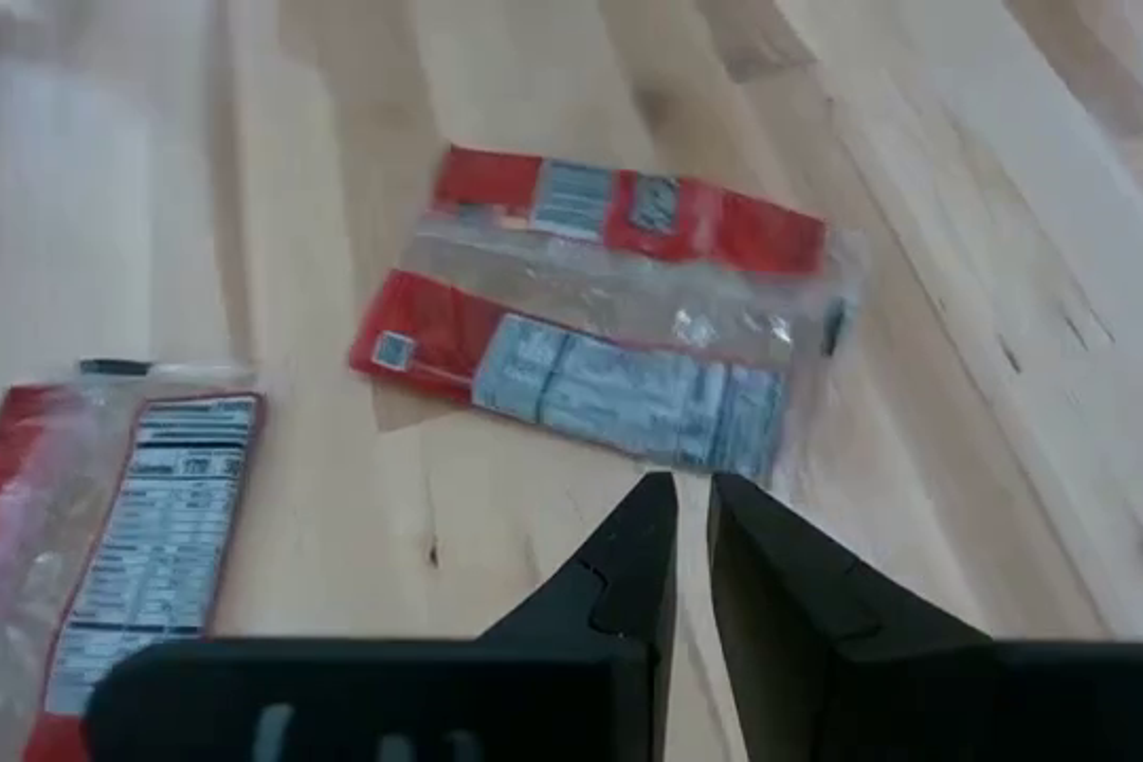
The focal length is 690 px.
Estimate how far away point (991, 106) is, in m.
0.308
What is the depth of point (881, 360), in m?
0.258
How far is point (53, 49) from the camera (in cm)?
37.8
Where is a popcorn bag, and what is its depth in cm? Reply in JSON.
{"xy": [612, 303], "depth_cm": 26.8}
